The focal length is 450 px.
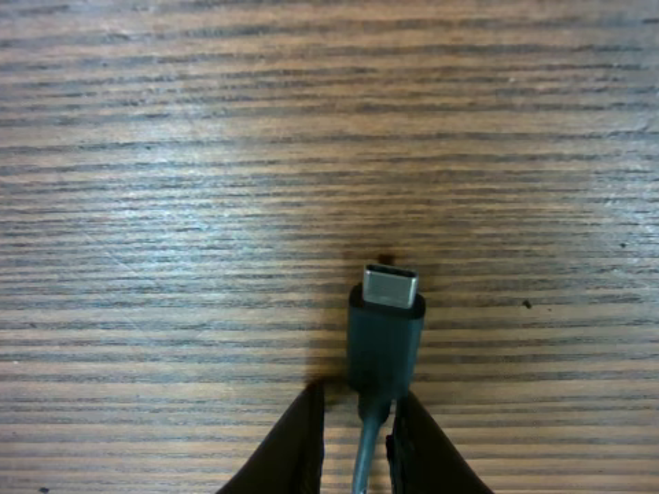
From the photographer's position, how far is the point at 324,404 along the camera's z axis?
0.321 feet

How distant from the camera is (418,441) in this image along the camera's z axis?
68 millimetres

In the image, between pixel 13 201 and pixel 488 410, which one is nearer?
pixel 13 201

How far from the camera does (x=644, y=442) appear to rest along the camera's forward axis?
100mm

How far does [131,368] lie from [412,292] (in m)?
0.063

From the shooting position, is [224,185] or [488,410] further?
[488,410]

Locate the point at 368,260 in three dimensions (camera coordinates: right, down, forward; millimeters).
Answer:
(6, 2, 71)

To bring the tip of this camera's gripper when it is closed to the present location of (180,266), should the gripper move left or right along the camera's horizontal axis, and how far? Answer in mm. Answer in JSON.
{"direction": "left", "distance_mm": 31}

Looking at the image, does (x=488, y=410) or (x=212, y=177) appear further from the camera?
(x=488, y=410)

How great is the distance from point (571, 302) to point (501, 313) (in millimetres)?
12

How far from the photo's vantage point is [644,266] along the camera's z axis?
68 mm

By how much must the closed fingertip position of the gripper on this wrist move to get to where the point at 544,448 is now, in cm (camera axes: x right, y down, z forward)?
(4.6, 1.4, 0.9)

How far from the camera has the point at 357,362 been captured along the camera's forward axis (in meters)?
0.080

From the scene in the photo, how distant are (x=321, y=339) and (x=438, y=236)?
0.103 ft

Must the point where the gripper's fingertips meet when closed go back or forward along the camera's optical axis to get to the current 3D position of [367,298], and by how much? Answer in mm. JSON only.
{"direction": "back", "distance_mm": 22}

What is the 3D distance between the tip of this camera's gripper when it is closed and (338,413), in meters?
0.007

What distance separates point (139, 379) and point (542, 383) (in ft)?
0.278

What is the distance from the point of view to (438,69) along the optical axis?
0.052 m

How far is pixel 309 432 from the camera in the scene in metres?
0.074

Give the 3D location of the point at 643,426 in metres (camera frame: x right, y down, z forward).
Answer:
(0.071, 0.041, 0.096)

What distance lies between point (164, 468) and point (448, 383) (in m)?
0.085

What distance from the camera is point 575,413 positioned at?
0.310 feet

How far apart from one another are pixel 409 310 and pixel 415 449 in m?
0.021

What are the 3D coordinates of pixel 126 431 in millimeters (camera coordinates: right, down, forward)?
(-50, 46, 113)

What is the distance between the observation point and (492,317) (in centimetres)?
7.7
